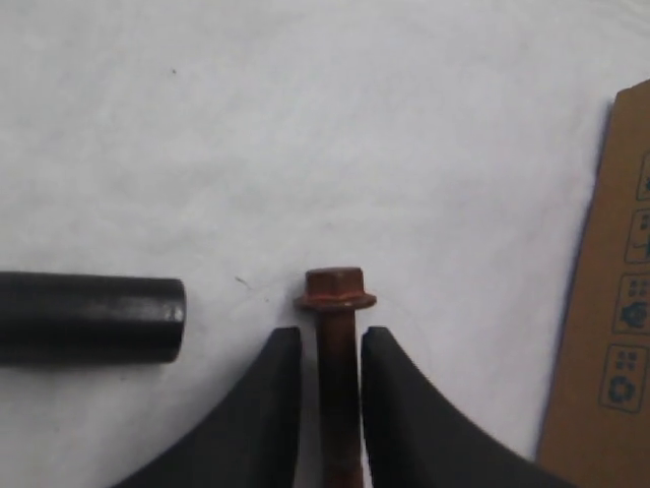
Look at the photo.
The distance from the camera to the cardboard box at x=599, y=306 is 152 mm.
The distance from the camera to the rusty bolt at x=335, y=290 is 116 mm.
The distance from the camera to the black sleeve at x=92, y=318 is 95 mm.
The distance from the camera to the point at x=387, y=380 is 95 mm.
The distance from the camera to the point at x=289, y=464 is 97 mm.
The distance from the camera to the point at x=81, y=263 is 107 mm.
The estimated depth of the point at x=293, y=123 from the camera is 130 mm.
